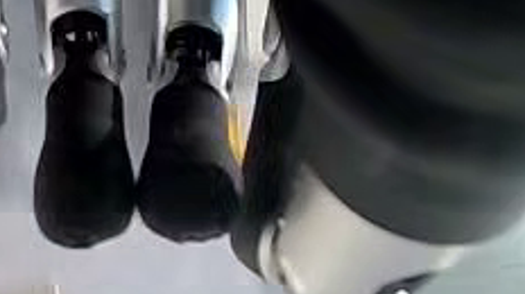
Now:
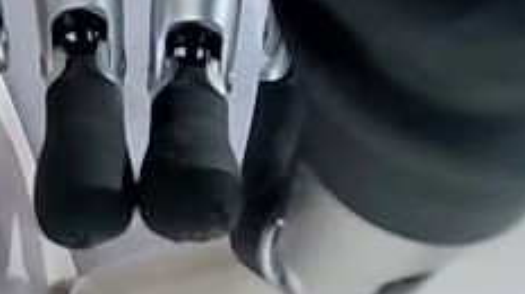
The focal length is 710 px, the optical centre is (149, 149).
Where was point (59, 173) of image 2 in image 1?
on the gripper
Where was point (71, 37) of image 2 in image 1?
on the gripper
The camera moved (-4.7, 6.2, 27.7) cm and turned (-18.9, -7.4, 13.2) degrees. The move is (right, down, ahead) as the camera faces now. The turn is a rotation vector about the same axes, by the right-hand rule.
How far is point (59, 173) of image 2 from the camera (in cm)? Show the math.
Same point in image 1: it moves with the camera, so can't triangulate
Estimated depth: about 12.5 cm
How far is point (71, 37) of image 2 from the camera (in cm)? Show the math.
Same point in image 1: it moves with the camera, so can't triangulate
Estimated depth: about 14.3 cm
